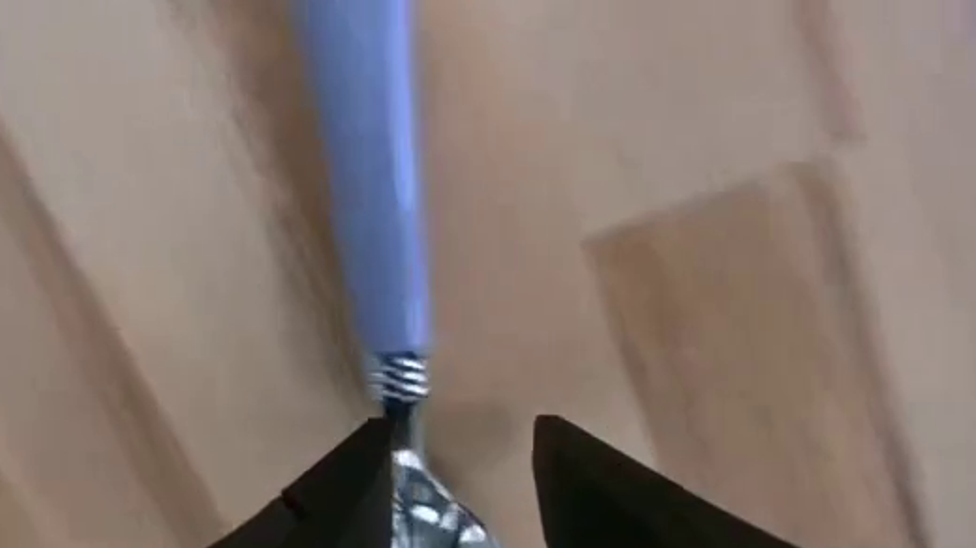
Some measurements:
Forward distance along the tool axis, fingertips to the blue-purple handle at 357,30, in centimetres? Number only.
0.5

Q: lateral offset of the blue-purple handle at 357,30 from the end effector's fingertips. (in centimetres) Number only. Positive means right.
-1.8

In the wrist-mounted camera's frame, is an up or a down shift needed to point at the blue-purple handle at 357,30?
up

